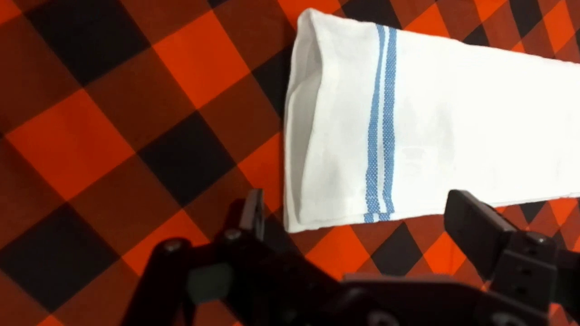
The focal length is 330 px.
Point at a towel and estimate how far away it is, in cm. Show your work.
Pixel: (427, 114)
Endpoints: (432, 35), (432, 213)
Apparent size = 213 − 35 = 178 px
True size ≈ 13.5 cm
Depth = focal length × true size ÷ apparent size = 330 × 13.5 ÷ 178 = 25.0 cm
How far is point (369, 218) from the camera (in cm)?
23.4
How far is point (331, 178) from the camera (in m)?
0.217
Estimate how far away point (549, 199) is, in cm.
34.0
